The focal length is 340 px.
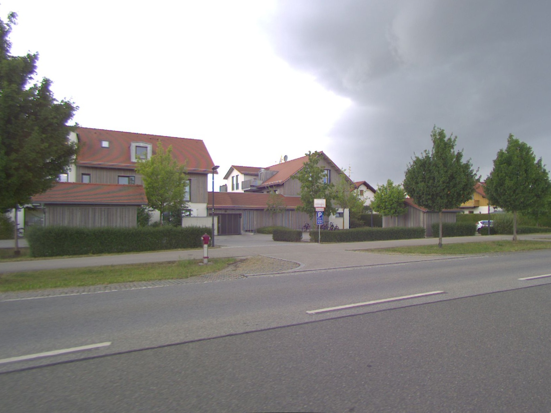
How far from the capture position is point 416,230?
85.0ft

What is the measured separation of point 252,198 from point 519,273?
3208cm

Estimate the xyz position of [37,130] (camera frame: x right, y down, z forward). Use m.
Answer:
(-6.25, -1.90, 9.19)

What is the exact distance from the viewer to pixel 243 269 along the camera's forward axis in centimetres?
1017

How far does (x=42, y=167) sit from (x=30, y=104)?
69.2 inches

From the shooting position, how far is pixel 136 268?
38.8ft

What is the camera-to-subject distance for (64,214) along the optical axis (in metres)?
17.0

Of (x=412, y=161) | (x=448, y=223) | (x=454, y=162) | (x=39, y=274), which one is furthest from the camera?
(x=448, y=223)

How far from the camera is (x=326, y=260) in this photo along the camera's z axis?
11.6m

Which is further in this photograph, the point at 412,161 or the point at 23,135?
the point at 412,161

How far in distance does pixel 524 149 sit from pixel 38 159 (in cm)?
2573

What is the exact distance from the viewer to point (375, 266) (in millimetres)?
10076

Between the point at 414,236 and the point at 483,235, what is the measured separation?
17.9 ft

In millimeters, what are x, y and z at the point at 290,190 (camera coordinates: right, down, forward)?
(1973, -1927, 43525)

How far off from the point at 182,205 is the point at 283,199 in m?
13.3

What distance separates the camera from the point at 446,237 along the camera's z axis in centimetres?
2290

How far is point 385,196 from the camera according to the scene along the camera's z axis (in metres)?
29.6

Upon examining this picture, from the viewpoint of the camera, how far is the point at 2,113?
28.0 feet

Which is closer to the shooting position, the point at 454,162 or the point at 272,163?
the point at 454,162

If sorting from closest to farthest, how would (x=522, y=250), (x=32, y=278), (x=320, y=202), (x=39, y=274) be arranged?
1. (x=32, y=278)
2. (x=39, y=274)
3. (x=522, y=250)
4. (x=320, y=202)

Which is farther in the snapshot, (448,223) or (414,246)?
(448,223)

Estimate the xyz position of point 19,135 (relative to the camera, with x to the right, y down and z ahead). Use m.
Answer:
(-6.69, -1.77, 9.17)

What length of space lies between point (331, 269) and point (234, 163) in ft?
153
